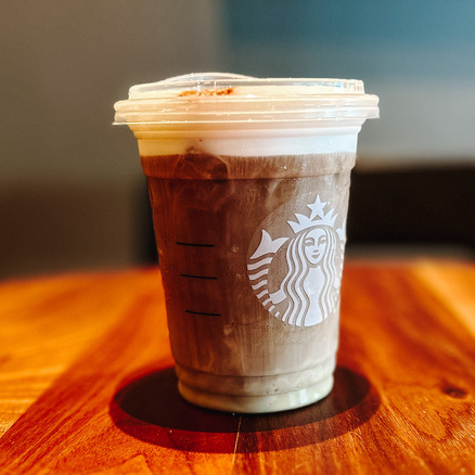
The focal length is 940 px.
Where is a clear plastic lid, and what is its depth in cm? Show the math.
Location: (244, 101)
Opposite edges: (114, 105), (376, 99)
Size in pixels = sqrt((376 - 114)^2 + (105 - 99)^2) = 262 px
Physical size ≈ 10.3 cm
Distance = focal length * physical size / size in pixels = 940 * 10.3 / 262 = 37.0 cm
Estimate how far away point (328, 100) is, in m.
0.37
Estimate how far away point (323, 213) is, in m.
0.38
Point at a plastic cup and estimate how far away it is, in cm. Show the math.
Location: (251, 229)
Opposite edges: (244, 76), (257, 411)
Size in pixels = sqrt((257 - 244)^2 + (411 - 76)^2) = 335 px
Physical size ≈ 13.4 cm
Distance = focal length * physical size / size in pixels = 940 * 13.4 / 335 = 37.6 cm
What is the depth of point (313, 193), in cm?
37.6
